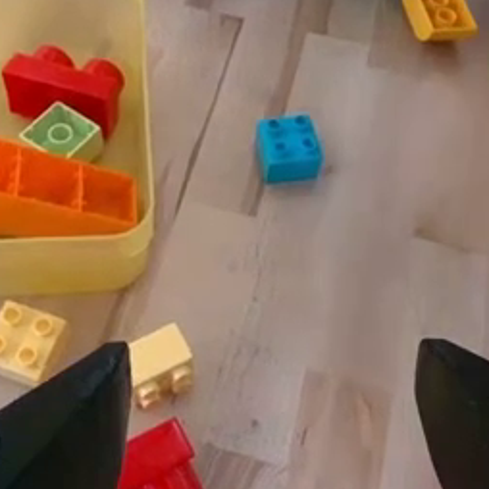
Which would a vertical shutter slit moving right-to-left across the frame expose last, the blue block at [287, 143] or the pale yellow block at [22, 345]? the pale yellow block
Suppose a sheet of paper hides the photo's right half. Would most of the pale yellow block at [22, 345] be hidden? no
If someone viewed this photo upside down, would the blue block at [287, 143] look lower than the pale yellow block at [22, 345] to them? yes
